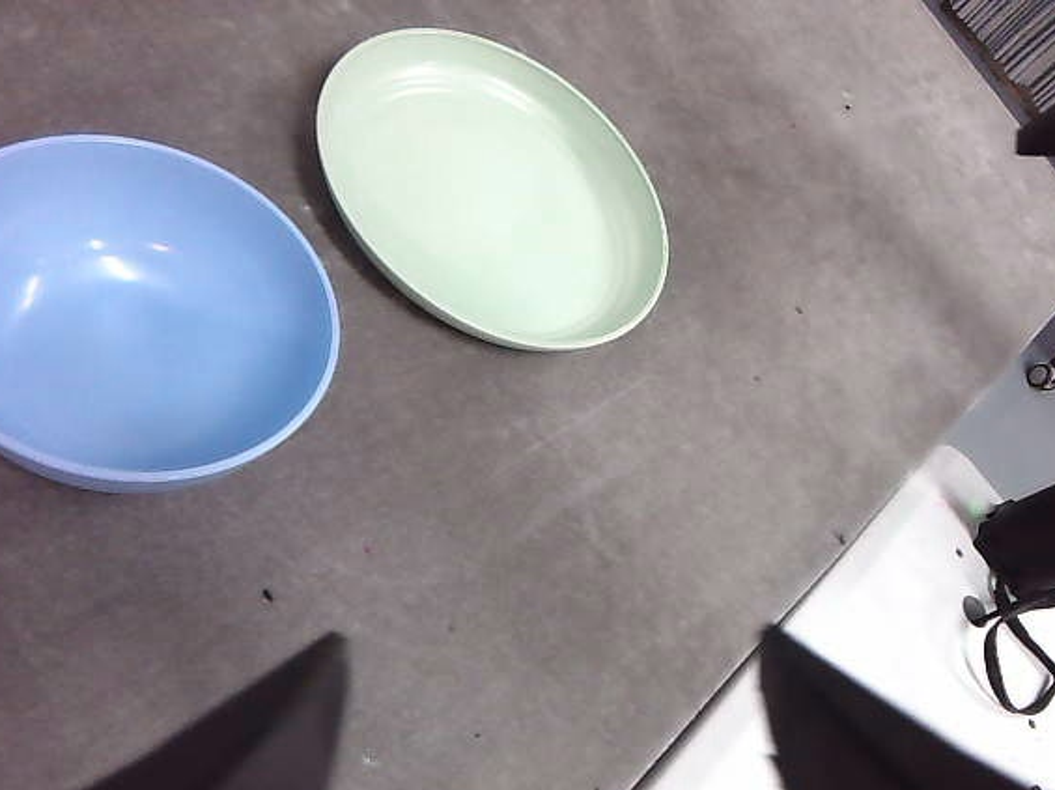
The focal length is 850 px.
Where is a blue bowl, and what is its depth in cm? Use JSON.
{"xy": [129, 309], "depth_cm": 33.4}
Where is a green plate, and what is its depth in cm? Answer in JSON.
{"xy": [492, 182], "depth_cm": 47.0}
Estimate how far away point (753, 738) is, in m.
0.40
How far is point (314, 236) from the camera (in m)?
0.40
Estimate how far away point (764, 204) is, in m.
0.60
